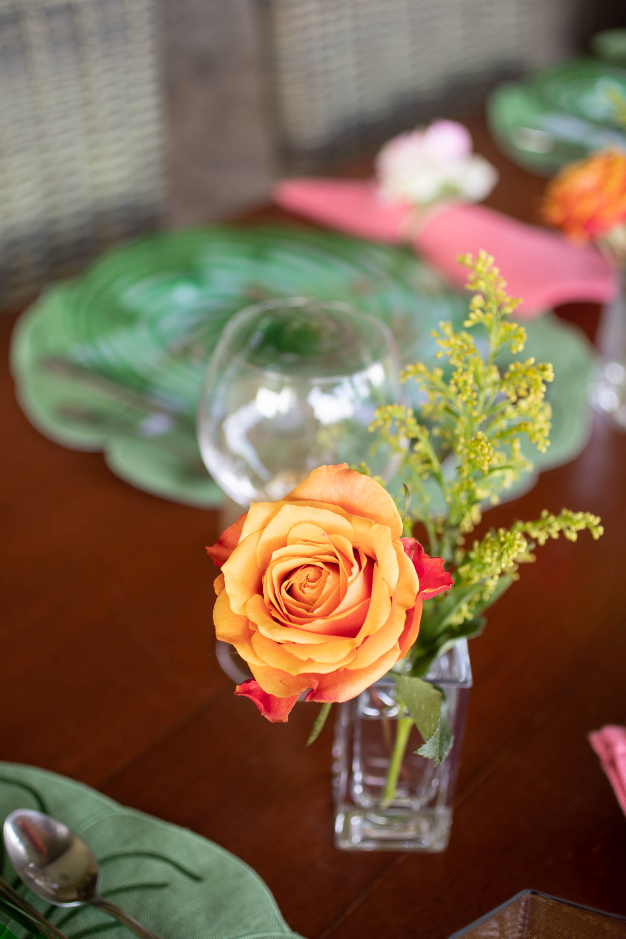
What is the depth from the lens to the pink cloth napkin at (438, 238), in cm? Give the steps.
Edge pixels: (295, 180), (607, 300)
Real size parallel to the image plane ≈ 25.6 cm
Apparent size = √((607 - 295)² + (300 - 180)²) = 334 px
Focal length ≈ 2040 px
Depth = focal length × real size / apparent size = 2040 × 25.6 / 334 = 156.4 cm
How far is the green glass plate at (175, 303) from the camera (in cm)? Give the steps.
Edge pixels: (18, 401), (581, 335)
Real size parallel to the image plane ≈ 38.0 cm
Apparent size = √((581 - 18)² + (401 - 335)²) = 567 px
Depth = focal length × real size / apparent size = 2040 × 38.0 / 567 = 136.7 cm
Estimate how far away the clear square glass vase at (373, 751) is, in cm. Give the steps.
Edge pixels: (461, 639), (429, 852)
Real size parallel to the image plane ≈ 10.5 cm
Apparent size = √((461 - 429)² + (852 - 639)²) = 215 px
Depth = focal length × real size / apparent size = 2040 × 10.5 / 215 = 99.6 cm
